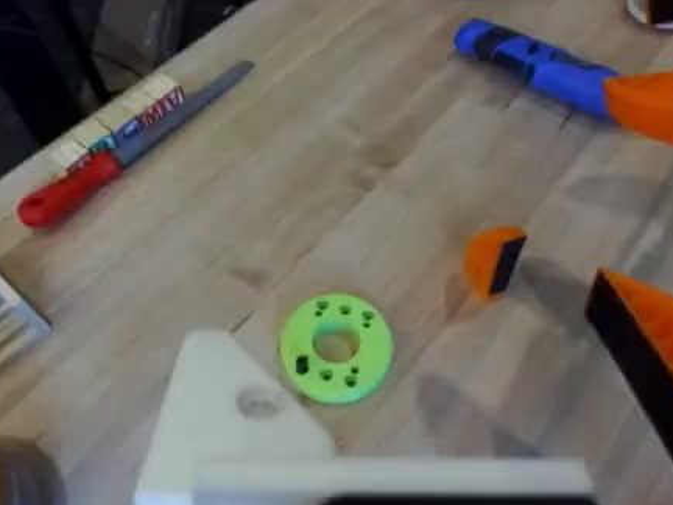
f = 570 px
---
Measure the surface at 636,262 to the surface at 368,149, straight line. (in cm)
27.2 cm.
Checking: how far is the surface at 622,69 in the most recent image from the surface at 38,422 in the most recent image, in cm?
68.0 cm.
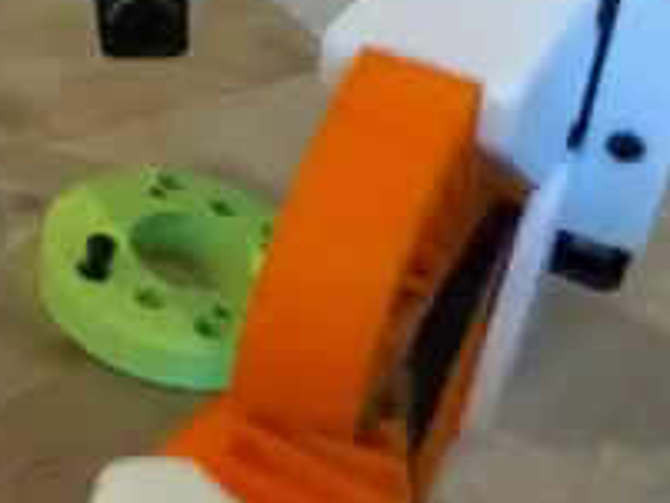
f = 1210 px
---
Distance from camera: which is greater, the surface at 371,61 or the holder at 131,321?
The holder at 131,321.
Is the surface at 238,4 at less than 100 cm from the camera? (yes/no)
Yes.
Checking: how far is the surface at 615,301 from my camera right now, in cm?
48.2 cm.
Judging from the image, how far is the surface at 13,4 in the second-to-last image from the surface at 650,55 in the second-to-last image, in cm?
136.6 cm.
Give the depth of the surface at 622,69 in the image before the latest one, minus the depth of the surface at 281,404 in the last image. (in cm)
48.4 cm.
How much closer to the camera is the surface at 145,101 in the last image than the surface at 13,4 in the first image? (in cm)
86.1 cm.
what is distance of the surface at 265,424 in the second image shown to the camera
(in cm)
15.7 cm.
